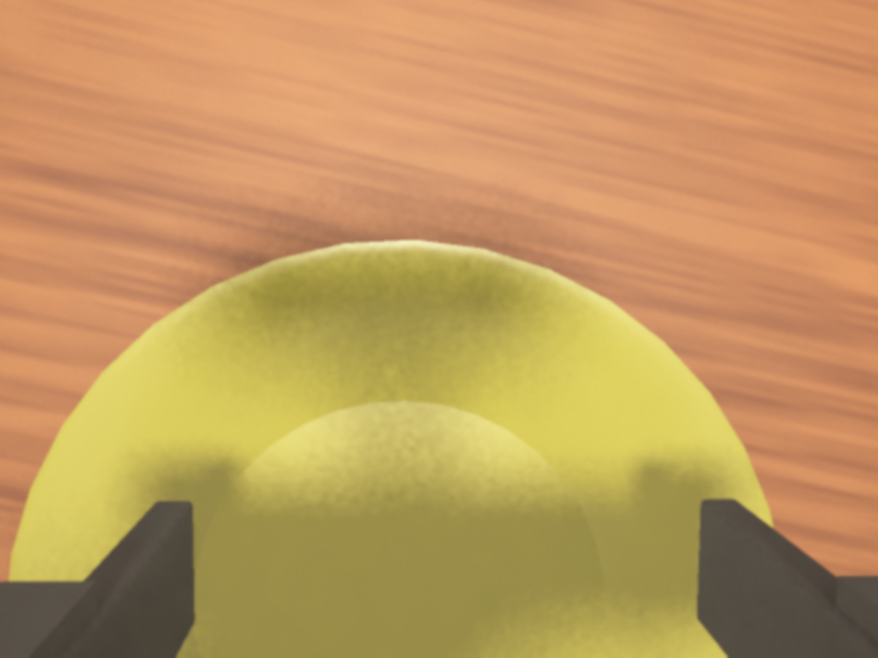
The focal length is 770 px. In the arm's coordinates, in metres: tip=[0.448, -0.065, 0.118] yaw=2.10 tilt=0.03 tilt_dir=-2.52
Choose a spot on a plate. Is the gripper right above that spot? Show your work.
Plate: pixel (403, 464)
Going straight down, the gripper lands at: (435, 481)
Error right in the image ≈ -0.009 m
Error up in the image ≈ 0.004 m
Image right, in the arm's axes = (cos(yaw), sin(yaw)) = (cos(2.10), sin(2.10)) = (-0.505, 0.863)
Image up, in the arm's axes = (-sin(yaw), cos(yaw)) = (-0.863, -0.505)
Move = error right × image right + error up × image up = -0.009 × (-0.505, 0.863) + 0.004 × (-0.863, -0.505) = (0.001, -0.010) m
New position = tip + move = (0.448, -0.065) + (0.001, -0.010) = (0.449, -0.075) m
Length of the move = √(0.001² + (-0.010)²) = 0.010 m
Lined up (within 0.02 m)? 0.010 < 0.02, so yes
